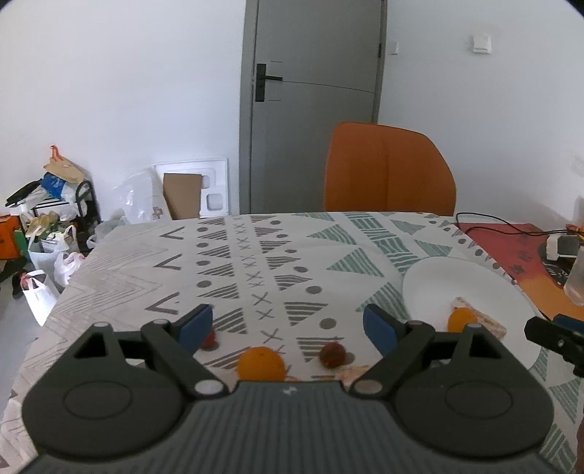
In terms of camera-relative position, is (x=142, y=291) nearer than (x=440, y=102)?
Yes

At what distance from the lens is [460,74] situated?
0.834 m

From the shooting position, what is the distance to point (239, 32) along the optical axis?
1.150 metres

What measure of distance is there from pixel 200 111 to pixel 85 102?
768 millimetres

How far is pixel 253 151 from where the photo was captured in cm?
153.7

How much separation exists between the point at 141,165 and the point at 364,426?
5.665 feet

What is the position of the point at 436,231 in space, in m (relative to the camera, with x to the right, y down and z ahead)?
(0.287, -0.024, 0.476)

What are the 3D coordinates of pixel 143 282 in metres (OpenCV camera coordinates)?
(-0.186, 0.049, 0.309)

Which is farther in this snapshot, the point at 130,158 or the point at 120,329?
the point at 130,158

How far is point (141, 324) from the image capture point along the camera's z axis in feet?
0.816

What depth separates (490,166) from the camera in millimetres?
809

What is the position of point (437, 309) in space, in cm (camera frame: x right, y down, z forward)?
(17.9, 8.0, 28.7)

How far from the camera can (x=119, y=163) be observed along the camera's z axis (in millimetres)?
1373

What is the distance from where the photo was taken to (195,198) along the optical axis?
1.542 meters

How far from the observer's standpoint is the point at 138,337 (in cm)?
8.4

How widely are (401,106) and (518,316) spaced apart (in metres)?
1.421

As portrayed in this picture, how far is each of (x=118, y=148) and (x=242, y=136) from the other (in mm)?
776

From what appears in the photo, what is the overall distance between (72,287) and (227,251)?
23.8cm

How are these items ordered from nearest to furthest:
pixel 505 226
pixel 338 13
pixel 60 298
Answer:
pixel 60 298, pixel 505 226, pixel 338 13

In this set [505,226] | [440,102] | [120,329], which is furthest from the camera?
[440,102]

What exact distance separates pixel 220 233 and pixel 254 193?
1286 mm

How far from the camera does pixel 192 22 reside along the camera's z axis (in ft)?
3.456
